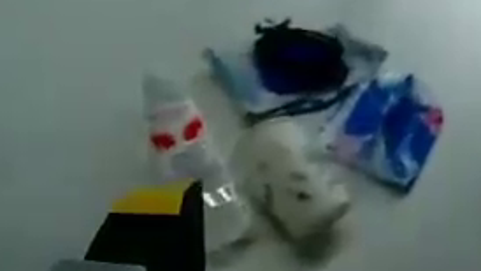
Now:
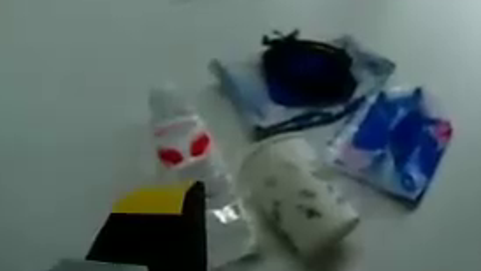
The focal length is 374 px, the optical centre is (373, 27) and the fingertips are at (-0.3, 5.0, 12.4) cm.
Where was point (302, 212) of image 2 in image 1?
[293, 195]
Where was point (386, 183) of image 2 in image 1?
[377, 169]
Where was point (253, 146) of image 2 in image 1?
[245, 132]
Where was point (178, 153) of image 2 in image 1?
[170, 138]
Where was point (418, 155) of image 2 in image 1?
[410, 142]
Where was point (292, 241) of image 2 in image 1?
[284, 225]
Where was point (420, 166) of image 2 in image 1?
[411, 152]
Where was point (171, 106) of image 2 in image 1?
[163, 92]
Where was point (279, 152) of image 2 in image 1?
[271, 137]
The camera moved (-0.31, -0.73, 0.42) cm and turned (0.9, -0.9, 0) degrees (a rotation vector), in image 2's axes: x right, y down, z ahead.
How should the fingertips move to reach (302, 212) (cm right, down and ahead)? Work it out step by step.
In image 1: (293, 195)
Lens distortion: too large to triangulate
Estimated depth ≈ 23.5 cm
Right of the camera ≈ -4.9 cm
Down from the camera ≈ 12.8 cm
Offset = (right, down, depth) - fingertips = (-4.9, 12.8, 23.5) - (-0.3, 5.0, 12.4) = (-4.6, 7.8, 11.1) cm
Between the fingers? no
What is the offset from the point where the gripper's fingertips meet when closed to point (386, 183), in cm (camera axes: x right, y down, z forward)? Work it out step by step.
In image 1: (377, 169)
Lens distortion: too large to triangulate
Estimated depth ≈ 32.4 cm
Right of the camera ≈ 1.2 cm
Down from the camera ≈ 14.4 cm
Offset = (right, down, depth) - fingertips = (1.2, 14.4, 32.4) - (-0.3, 5.0, 12.4) = (1.5, 9.4, 20.0) cm
Between the fingers? no
